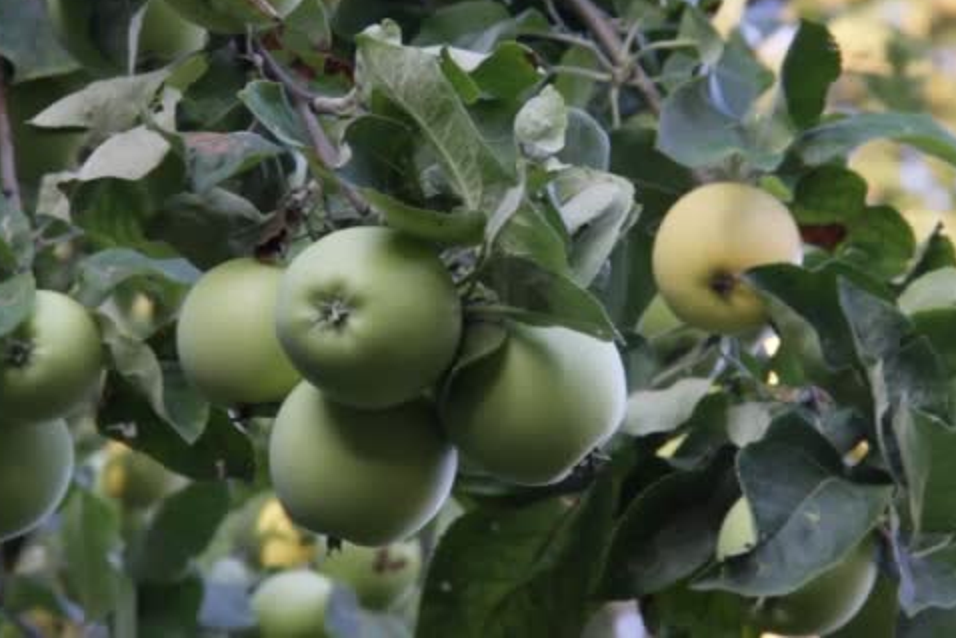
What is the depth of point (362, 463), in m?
1.782
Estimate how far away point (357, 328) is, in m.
1.742
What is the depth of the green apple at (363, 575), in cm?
237.1
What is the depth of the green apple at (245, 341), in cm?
180.5
